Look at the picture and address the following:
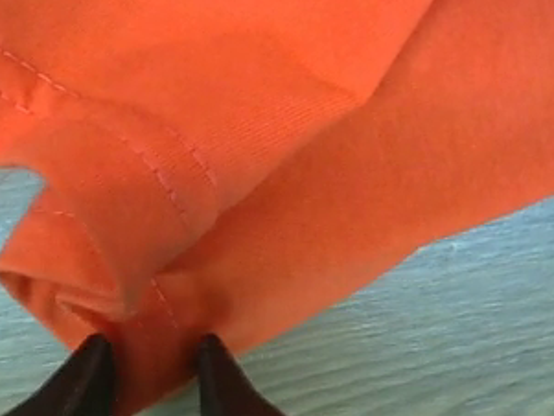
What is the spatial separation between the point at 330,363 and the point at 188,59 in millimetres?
68

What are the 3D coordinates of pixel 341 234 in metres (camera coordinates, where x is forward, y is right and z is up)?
(0.140, 0.012, -0.005)

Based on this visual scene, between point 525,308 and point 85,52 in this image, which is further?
point 525,308

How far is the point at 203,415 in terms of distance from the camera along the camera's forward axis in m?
0.142

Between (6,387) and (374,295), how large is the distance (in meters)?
0.081

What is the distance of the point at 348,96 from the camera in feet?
0.426

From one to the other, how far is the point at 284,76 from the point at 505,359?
0.075 m

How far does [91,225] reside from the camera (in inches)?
4.82

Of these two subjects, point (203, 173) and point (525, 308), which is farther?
point (525, 308)

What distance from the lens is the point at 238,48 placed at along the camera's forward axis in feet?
0.421

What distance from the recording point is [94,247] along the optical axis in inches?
5.01

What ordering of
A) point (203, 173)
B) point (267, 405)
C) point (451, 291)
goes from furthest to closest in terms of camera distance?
point (451, 291)
point (203, 173)
point (267, 405)

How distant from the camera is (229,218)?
0.139 metres

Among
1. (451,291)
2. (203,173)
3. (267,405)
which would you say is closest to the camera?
(267,405)

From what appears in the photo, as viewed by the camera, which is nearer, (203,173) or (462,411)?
(203,173)

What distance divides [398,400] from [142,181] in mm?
74

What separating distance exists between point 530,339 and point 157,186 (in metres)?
0.083

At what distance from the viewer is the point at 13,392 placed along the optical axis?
150mm

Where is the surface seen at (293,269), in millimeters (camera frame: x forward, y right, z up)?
(141, 3, -12)

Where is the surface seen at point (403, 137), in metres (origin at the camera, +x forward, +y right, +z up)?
(0.135, 0.022, 0.012)

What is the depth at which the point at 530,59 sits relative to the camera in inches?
5.22

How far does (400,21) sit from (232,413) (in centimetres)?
7.1

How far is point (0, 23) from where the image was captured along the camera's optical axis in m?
0.125
